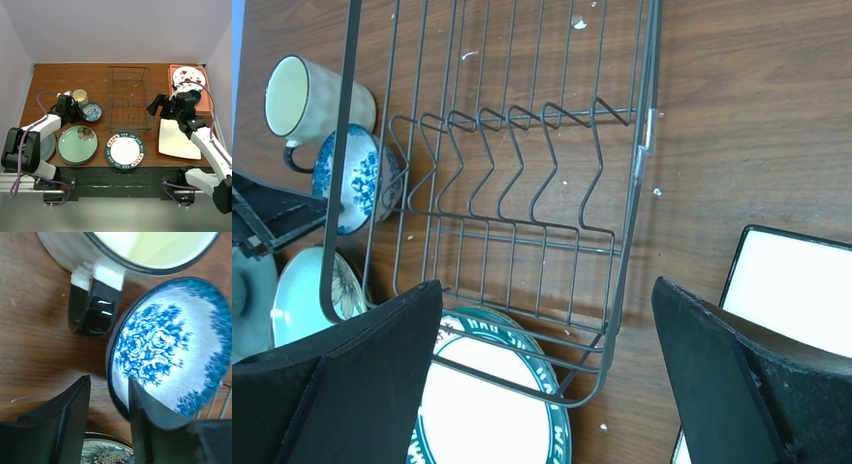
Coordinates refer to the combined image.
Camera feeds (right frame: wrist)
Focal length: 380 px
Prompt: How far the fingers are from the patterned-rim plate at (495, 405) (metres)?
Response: ~0.240 m.

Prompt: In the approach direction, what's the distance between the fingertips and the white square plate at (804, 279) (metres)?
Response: ~0.040 m.

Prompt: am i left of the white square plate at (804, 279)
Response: Yes.

